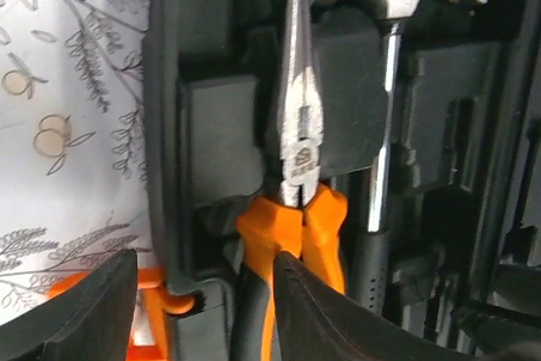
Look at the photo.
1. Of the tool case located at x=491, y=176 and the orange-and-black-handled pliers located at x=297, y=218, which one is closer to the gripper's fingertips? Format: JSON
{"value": "orange-and-black-handled pliers"}
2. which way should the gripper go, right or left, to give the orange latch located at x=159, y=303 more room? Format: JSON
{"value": "right"}
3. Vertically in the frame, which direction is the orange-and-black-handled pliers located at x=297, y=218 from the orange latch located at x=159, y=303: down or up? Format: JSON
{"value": "up"}
